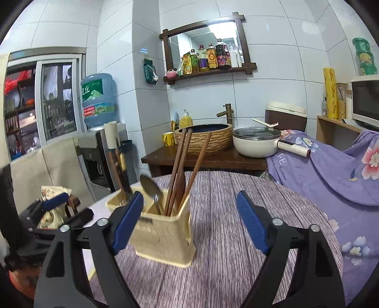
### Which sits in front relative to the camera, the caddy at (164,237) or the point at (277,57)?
The caddy at (164,237) is closer to the camera.

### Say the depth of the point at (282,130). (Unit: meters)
It's 0.74 m away.

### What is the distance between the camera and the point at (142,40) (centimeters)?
Its depth is about 86 cm.

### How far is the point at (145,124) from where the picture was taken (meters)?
Depth: 1.02 m.

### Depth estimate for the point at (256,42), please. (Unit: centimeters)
Roughly 79 cm from the viewpoint.

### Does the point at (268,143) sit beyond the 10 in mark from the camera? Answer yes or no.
yes

